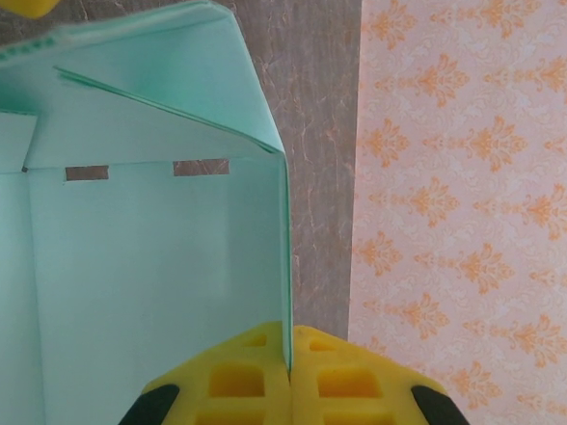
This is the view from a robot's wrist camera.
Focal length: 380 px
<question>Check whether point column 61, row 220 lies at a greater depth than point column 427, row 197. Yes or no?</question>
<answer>No.</answer>
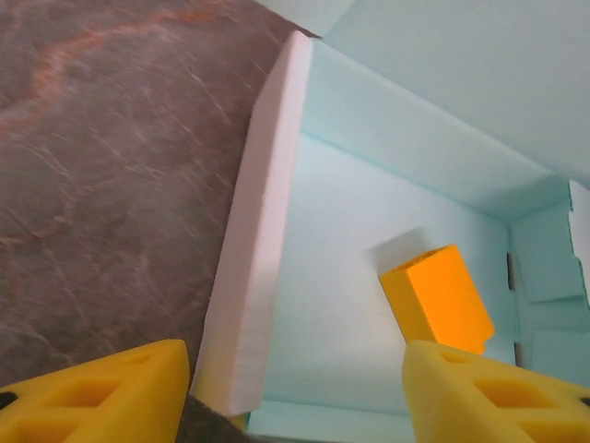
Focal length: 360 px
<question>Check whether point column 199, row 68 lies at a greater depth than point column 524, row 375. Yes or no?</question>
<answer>Yes.</answer>
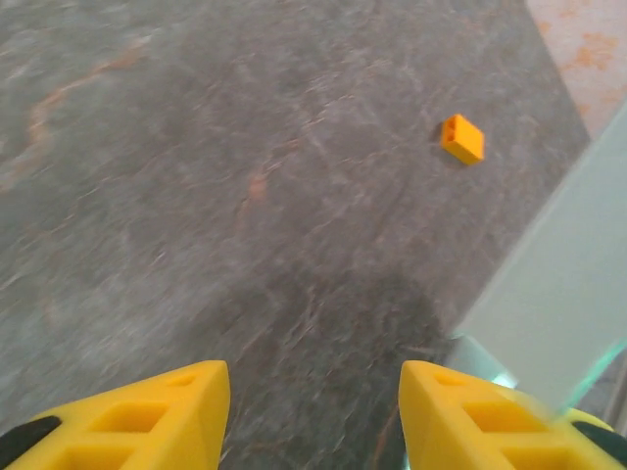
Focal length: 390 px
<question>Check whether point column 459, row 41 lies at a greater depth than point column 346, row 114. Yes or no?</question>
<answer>Yes.</answer>
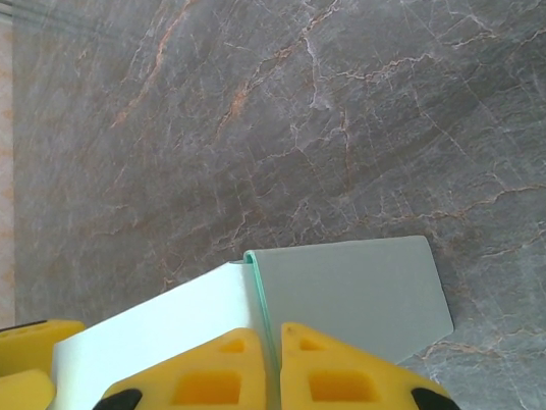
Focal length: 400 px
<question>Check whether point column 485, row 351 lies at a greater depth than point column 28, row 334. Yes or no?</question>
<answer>No.</answer>
